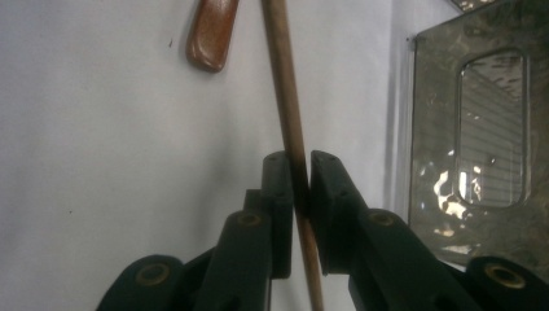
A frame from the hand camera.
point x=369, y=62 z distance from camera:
0.169 meters
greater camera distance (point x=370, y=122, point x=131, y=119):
point x=370, y=122
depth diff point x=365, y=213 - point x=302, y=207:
-0.021 meters
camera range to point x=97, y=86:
0.093 meters
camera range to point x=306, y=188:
0.089 meters
